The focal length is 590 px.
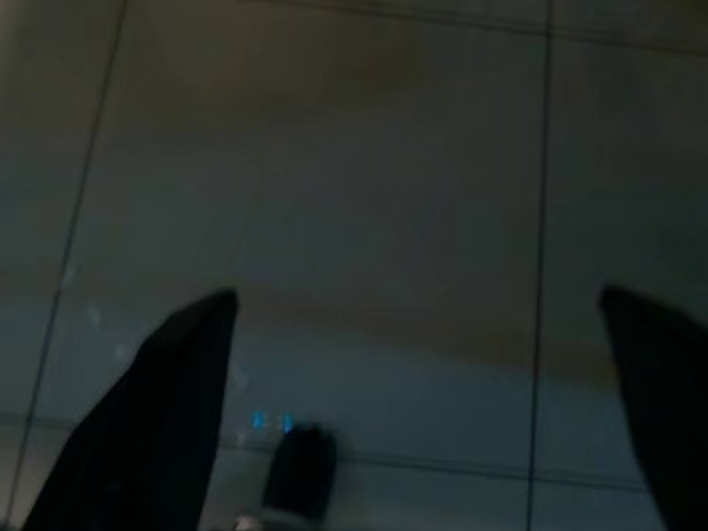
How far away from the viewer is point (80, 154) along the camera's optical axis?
0.750 meters

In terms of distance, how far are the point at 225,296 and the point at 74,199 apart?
709 millimetres

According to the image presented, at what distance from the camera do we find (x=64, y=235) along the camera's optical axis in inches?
28.09

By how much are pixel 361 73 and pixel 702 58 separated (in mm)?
502

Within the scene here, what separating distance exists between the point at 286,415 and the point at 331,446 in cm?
6.2

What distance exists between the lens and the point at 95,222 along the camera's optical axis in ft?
2.362

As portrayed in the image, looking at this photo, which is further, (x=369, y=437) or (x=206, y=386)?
(x=369, y=437)

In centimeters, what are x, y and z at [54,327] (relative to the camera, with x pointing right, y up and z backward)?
(-34.7, -7.1, -68.3)

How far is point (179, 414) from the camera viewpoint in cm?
7.9

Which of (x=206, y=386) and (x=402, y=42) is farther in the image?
(x=402, y=42)

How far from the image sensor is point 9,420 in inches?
25.83

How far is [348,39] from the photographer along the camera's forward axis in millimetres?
823

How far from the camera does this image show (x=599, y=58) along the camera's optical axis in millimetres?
822

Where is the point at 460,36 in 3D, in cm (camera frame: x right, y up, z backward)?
(15.5, 33.2, -82.6)

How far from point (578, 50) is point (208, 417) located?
0.881m

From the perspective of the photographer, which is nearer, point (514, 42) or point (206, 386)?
point (206, 386)

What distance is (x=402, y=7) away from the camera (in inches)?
32.70

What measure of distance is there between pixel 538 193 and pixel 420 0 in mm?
333

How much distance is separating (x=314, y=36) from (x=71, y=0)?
0.343m

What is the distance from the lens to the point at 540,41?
2.702 feet

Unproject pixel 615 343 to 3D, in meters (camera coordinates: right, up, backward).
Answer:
(0.048, -0.014, -0.107)
